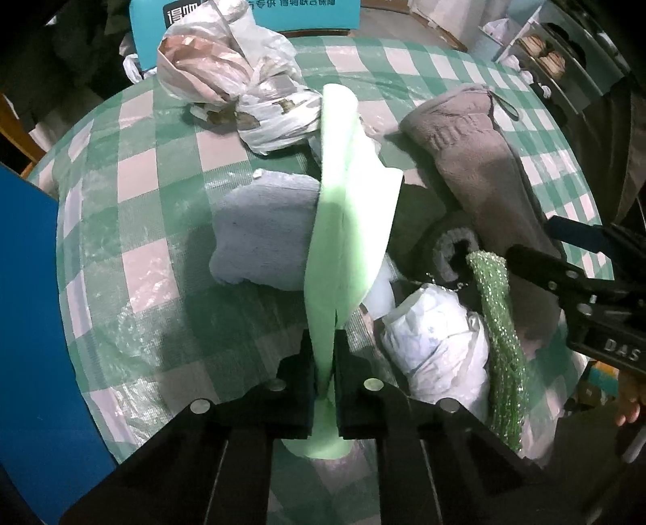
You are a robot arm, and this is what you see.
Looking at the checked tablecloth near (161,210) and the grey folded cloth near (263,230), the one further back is the checked tablecloth.
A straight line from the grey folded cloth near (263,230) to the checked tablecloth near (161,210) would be 8 cm long.
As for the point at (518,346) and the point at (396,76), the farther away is the point at (396,76).
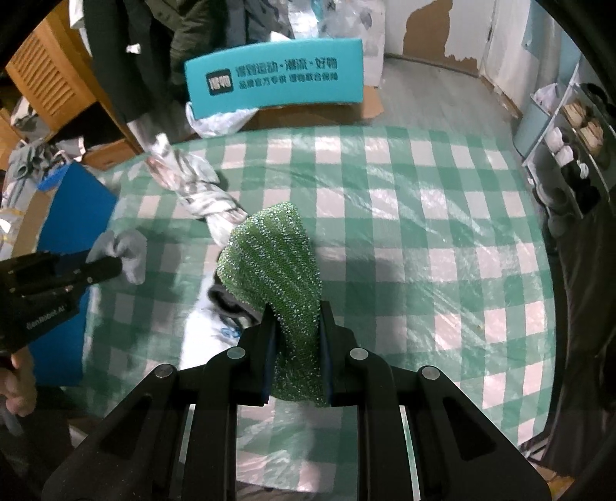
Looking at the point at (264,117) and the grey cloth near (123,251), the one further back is the point at (264,117).
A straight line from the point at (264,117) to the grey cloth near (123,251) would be 39 cm long.
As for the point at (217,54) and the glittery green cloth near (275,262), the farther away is the point at (217,54).
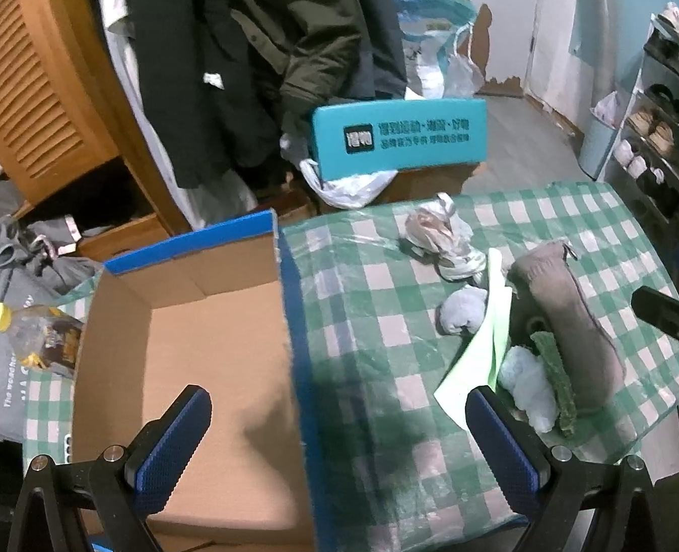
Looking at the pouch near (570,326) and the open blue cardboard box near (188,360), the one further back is the open blue cardboard box.
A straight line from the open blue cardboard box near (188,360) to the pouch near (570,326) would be 44 cm long.
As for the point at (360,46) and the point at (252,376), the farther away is the point at (360,46).
